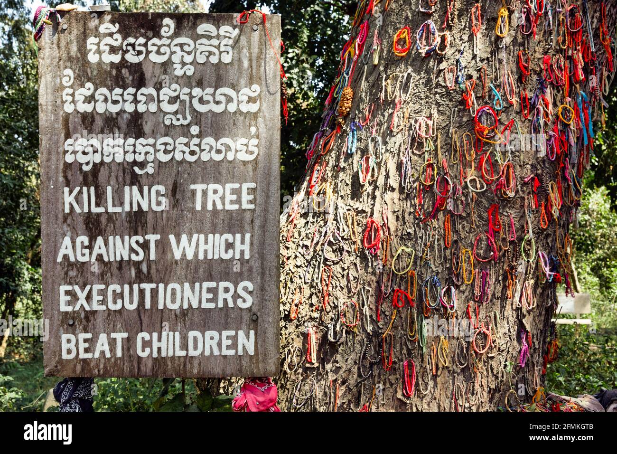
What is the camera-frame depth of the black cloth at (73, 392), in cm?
229.9
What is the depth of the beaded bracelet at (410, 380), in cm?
223.8
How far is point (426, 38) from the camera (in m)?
2.346
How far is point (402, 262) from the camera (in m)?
2.268
